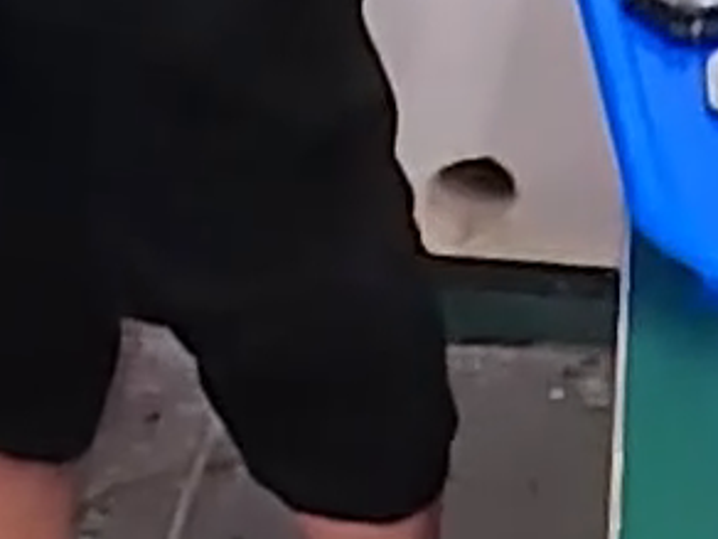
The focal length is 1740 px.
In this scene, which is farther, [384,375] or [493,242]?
[493,242]

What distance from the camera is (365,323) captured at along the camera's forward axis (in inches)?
33.83

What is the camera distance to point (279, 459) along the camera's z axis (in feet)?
3.250

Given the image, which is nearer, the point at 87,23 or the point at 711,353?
the point at 711,353

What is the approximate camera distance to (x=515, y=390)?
4.727 feet

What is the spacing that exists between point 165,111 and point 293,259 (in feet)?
0.305

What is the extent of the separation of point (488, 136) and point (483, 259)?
12.9 centimetres

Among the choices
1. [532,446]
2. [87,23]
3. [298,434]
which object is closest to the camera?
[87,23]

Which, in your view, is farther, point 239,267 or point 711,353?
point 239,267

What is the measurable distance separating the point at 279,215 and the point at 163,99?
0.078 meters

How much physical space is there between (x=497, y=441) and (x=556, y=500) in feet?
0.222

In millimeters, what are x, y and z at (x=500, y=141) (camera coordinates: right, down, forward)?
(114, -103, 1395)

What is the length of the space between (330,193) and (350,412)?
16.1 cm

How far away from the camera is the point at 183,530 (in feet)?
4.477

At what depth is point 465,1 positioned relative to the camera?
1.263m

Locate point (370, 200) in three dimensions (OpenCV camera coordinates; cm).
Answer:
(0.5, -3.2, 81.4)

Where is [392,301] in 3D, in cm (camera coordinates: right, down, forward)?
(1.6, 1.5, 84.1)

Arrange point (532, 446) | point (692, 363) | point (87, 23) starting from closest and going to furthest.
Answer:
point (692, 363)
point (87, 23)
point (532, 446)

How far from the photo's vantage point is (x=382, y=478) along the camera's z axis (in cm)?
98.8

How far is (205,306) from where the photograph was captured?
87.1 centimetres

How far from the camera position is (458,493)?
1433 mm

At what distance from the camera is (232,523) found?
4.477ft

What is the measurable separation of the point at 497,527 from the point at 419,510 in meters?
0.435
